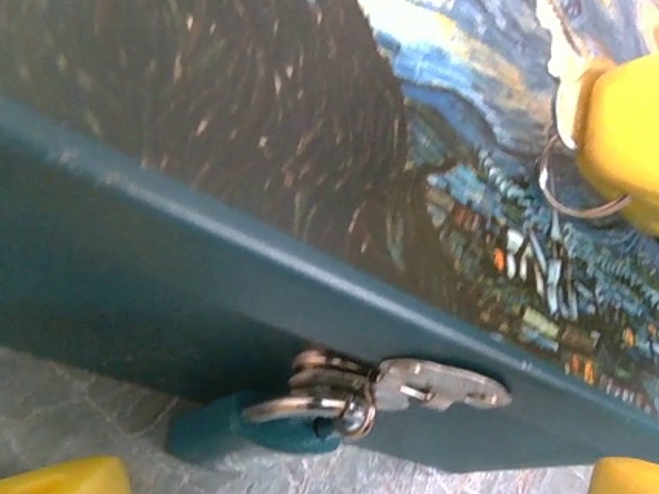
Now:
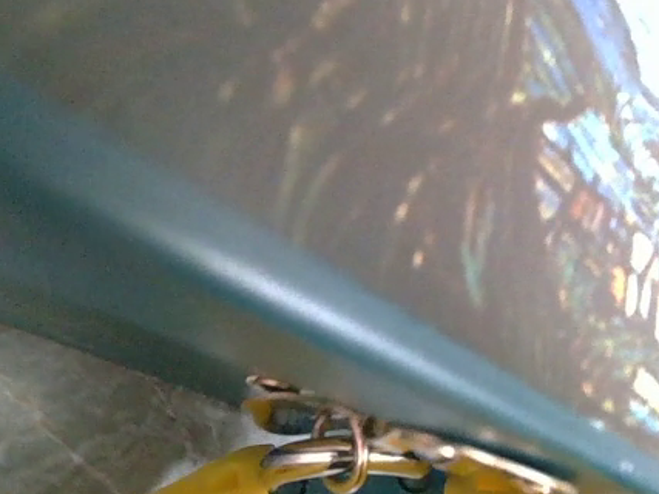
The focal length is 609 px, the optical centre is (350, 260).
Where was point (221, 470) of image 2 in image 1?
moved
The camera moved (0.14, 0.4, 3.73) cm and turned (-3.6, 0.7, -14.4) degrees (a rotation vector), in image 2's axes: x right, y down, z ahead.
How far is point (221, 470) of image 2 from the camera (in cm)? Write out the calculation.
Same point in image 1: it moved, so can't triangulate
Estimated depth ~ 8.3 cm
